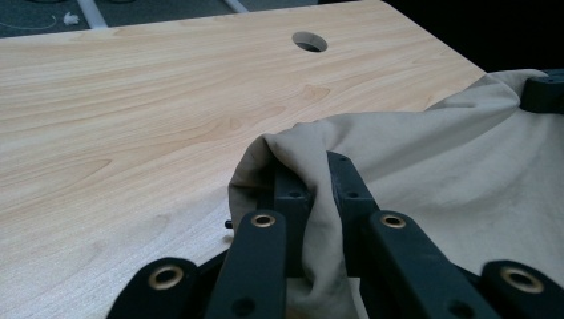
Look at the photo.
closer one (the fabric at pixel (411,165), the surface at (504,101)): the fabric at pixel (411,165)
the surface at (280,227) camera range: 7.1 cm
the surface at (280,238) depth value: 6.7 cm
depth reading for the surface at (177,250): 18.8 cm
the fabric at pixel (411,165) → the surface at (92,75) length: 28.1 cm
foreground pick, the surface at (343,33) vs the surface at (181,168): the surface at (181,168)
